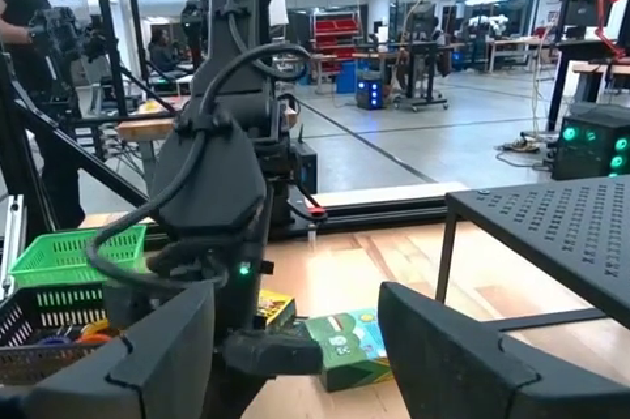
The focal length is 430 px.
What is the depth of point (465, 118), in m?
4.932
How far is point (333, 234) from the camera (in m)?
0.663
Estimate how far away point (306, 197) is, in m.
0.735
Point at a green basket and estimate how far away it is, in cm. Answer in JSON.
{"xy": [56, 251], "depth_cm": 58.2}
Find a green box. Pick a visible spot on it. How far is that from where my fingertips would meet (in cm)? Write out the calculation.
Where the fingertips would meet: at (303, 300), depth ≈ 10.9 cm
Green box: at (347, 333), depth ≈ 39.8 cm
Ahead = object depth − fingertip depth = 39.8 − 10.9 = 28.9 cm
Right of the fingertips ≈ 6.9 cm
Down from the fingertips ≈ 8.1 cm
Total distance = √(ahead² + right² + down²) = √(28.9² + 6.9² + 8.1²) = 30.8 cm
